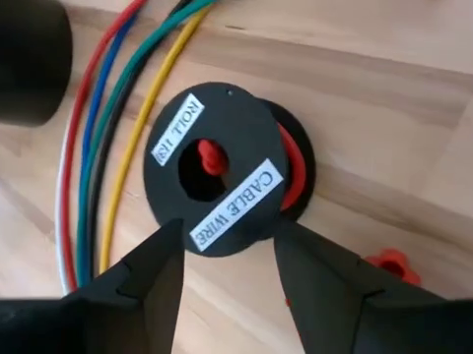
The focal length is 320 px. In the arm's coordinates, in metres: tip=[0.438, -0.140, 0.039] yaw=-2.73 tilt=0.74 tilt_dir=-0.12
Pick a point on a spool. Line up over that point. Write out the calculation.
Spool: pixel (230, 155)
Spot straight below the gripper: (241, 226)
Gap right in the picture ≈ -0.004 m
Gap up in the picture ≈ 0.026 m
Picture right, in the arm's axes = (cos(yaw), sin(yaw)) = (cos(-2.73), sin(-2.73)) = (-0.916, -0.400)
Picture up, in the arm's axes = (-sin(yaw), cos(yaw)) = (0.400, -0.916)
Move = gap right · picture right + gap up · picture up = -0.004 · (-0.916, -0.400) + 0.026 · (0.400, -0.916) = (0.014, -0.022) m
Goal = tip + move = (0.438, -0.140) + (0.014, -0.022) = (0.452, -0.162) m
Length of the move = √(0.014² + (-0.022)²) = 0.026 m
Lined up already (within 0.02 m)? 0.026 ≥ 0.02, so no
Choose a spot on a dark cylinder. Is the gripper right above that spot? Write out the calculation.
Dark cylinder: pixel (7, 74)
Spot straight below the gripper: (241, 226)
Gap right in the picture ≈ -0.155 m
Gap up in the picture ≈ 0.080 m
Picture right, in the arm's axes = (cos(yaw), sin(yaw)) = (cos(-2.73), sin(-2.73)) = (-0.916, -0.400)
Picture up, in the arm's axes = (-sin(yaw), cos(yaw)) = (0.400, -0.916)
Move = gap right · picture right + gap up · picture up = -0.155 · (-0.916, -0.400) + 0.080 · (0.400, -0.916) = (0.174, -0.011) m
Goal = tip + move = (0.438, -0.140) + (0.174, -0.011) = (0.612, -0.151) m
Length of the move = √(0.174² + (-0.011)²) = 0.174 m
Lined up (within 0.02 m)? 0.174 ≥ 0.02, so no
